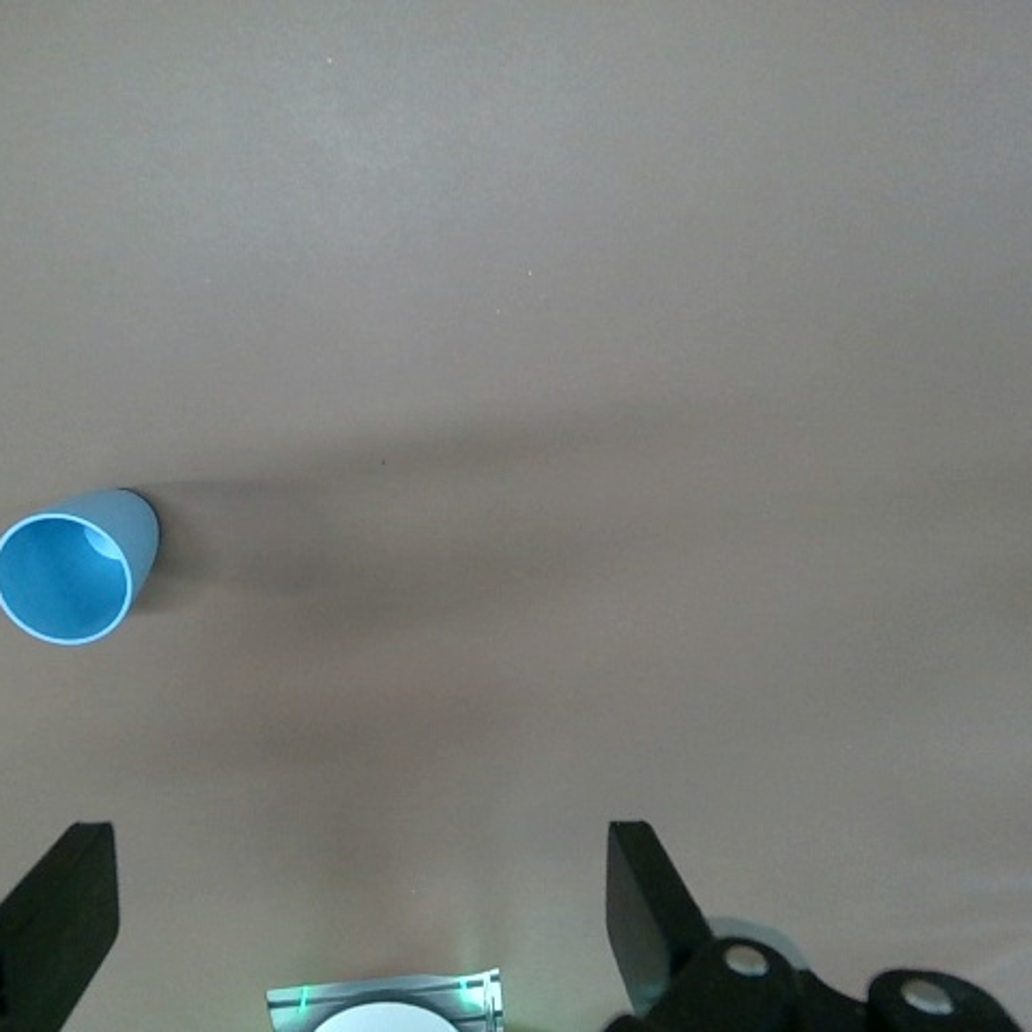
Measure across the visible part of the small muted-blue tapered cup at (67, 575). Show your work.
True size ~ 10.5 cm
Endpoints: (4, 607), (158, 530)
Size in pixels = sqrt((158 - 4)**2 + (607 - 530)**2) = 172 px
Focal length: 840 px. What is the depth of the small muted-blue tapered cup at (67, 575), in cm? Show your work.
Distance from the camera = focal length * true size / size in pixels = 840 * 10.5 / 172 = 51.3 cm
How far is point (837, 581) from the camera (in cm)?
59.5
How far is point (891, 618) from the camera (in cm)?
60.5
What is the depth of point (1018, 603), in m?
0.605
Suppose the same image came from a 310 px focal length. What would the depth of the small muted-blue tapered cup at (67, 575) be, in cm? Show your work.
Distance from the camera = focal length * true size / size in pixels = 310 * 10.5 / 172 = 18.9 cm
